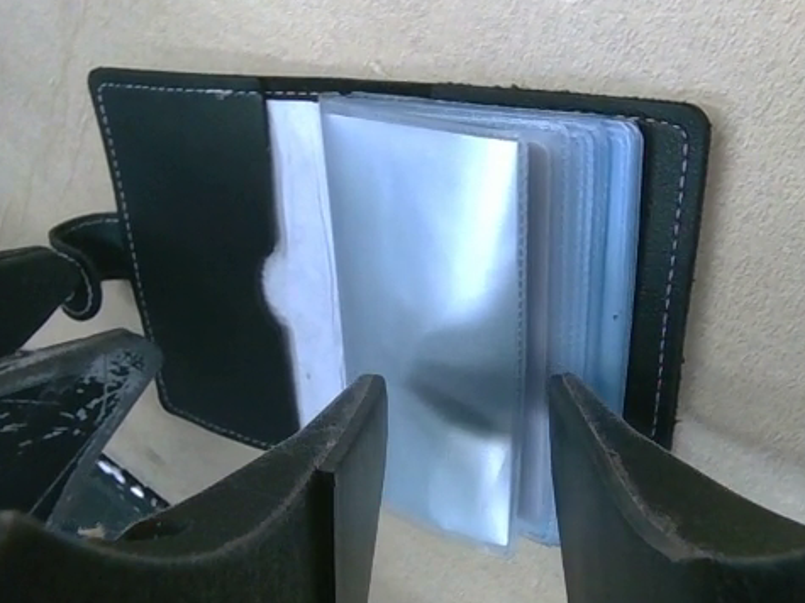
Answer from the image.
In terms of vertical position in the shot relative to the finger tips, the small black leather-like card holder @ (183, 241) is further up.
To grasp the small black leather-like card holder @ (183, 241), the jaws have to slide left.
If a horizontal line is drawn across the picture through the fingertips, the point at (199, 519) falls below it.
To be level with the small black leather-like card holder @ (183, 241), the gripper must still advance 5.7cm.
